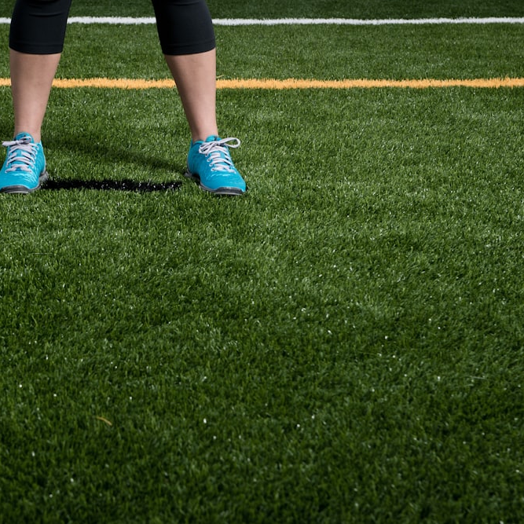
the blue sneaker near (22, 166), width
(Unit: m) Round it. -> Around 0.1m
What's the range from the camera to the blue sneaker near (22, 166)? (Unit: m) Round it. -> Around 2.2m
